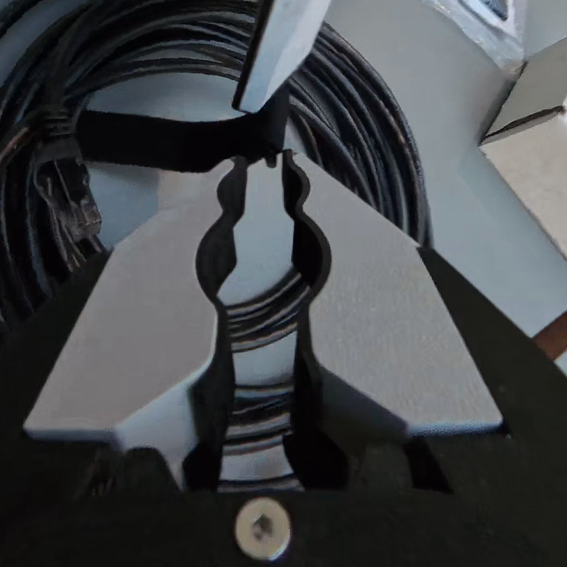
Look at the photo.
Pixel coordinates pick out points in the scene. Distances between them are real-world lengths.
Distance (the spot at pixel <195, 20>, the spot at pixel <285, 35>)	0.083 meters
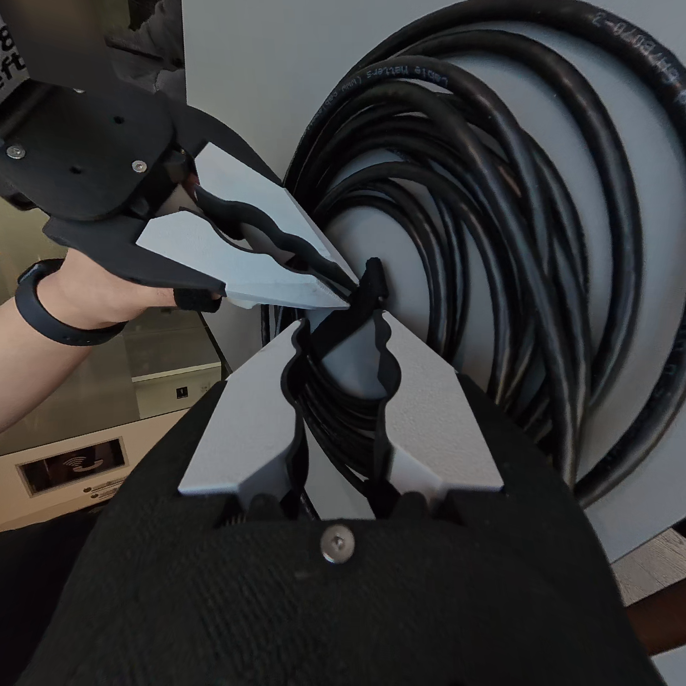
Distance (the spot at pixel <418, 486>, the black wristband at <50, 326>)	0.256 meters
